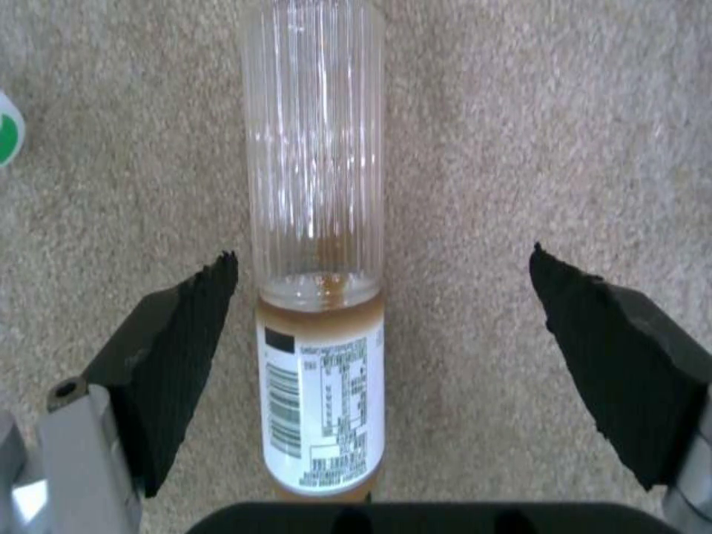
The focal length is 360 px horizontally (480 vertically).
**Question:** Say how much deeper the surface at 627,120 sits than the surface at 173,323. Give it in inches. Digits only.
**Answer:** 2.2

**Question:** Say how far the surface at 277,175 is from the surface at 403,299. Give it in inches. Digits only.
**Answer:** 2.7

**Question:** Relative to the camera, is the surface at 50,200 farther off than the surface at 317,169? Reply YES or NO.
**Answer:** YES

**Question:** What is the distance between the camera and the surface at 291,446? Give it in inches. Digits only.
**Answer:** 5.0

